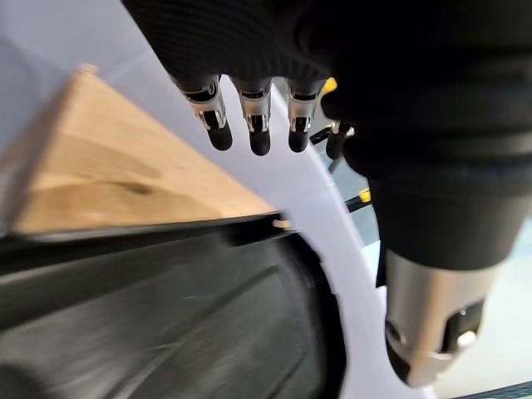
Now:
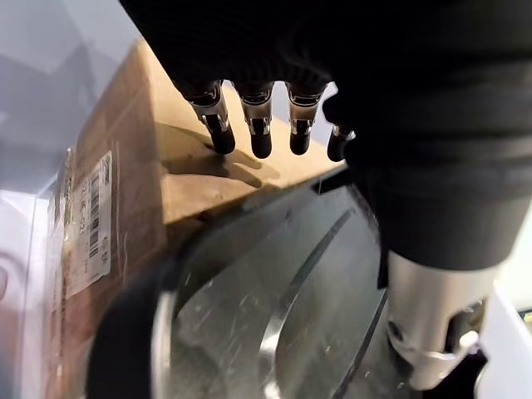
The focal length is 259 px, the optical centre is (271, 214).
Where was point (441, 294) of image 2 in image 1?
on the gripper
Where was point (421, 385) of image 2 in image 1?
on the gripper
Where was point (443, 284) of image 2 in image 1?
on the gripper
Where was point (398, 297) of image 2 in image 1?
on the gripper
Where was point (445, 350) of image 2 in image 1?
on the gripper
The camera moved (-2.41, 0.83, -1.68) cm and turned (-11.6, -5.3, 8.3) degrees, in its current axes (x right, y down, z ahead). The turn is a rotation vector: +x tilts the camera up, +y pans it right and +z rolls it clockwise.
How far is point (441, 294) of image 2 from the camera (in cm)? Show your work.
In image 1: it moves with the camera, so can't triangulate
Estimated depth ≈ 6.7 cm
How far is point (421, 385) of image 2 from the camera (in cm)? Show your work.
In image 1: it moves with the camera, so can't triangulate
Estimated depth ≈ 8.9 cm
